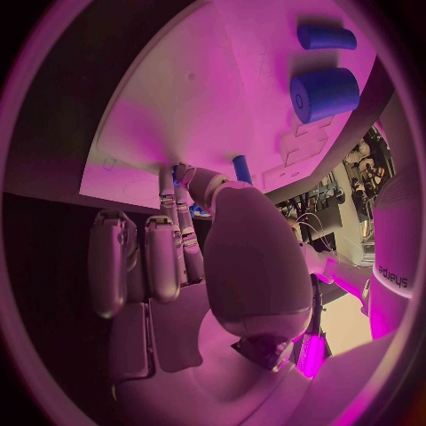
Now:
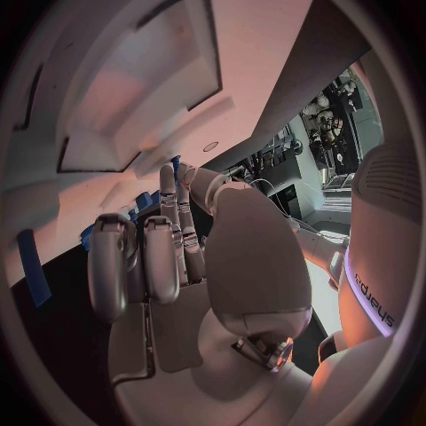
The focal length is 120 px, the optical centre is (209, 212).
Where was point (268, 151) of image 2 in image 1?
[312, 196]
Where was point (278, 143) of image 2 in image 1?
[322, 189]
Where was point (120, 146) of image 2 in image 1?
[295, 158]
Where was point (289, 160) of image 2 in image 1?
[332, 207]
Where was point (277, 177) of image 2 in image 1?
[319, 222]
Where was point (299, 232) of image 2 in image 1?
[337, 263]
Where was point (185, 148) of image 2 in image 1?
[289, 170]
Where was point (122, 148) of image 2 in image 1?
[294, 158]
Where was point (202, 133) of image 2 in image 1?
[299, 165]
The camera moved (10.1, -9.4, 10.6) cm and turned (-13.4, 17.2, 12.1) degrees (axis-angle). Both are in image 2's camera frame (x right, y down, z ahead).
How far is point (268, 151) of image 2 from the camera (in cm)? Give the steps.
In image 1: (312, 196)
Lens distortion: too large to triangulate
Depth ≈ 126.0 cm
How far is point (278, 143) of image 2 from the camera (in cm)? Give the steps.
In image 1: (322, 189)
Lens distortion: too large to triangulate
Depth ≈ 122.0 cm
